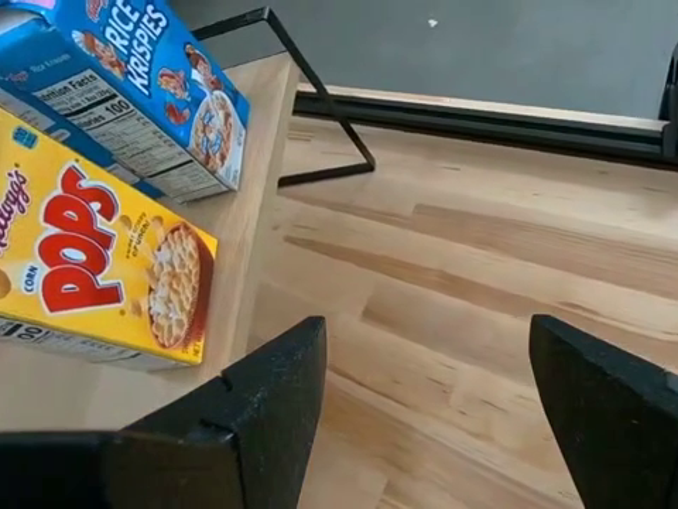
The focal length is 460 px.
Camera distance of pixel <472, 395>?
From the viewpoint of this photo, pixel <472, 395> is 317 mm away.
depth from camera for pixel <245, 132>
The distance between the lens and pixel <245, 132> is 303 mm.
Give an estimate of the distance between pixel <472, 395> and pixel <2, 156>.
Measured point to point, pixel <472, 395> and pixel <2, 156> are 290 mm apart.
